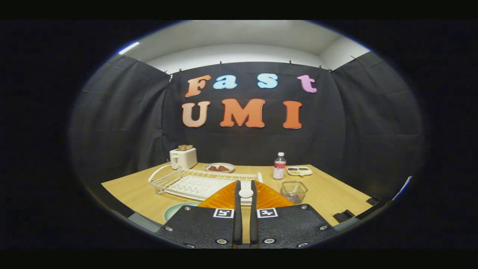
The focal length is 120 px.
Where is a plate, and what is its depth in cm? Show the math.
Location: (228, 165)
Edges: (204, 166), (234, 168)
Apparent span = √((234 - 204)² + (168 - 166)²) = 30 px
True span ≈ 20.5 cm
Depth = focal length · true span / apparent span = 120 · 20.5 / 30 = 82.0 cm
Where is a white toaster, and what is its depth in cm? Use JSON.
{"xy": [183, 158], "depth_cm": 68.0}
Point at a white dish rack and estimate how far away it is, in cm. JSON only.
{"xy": [193, 184], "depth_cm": 50.8}
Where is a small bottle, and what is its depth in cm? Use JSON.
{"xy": [279, 163], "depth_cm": 58.2}
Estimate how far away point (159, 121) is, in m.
0.992
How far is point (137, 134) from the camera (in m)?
0.773
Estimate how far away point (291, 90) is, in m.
0.909
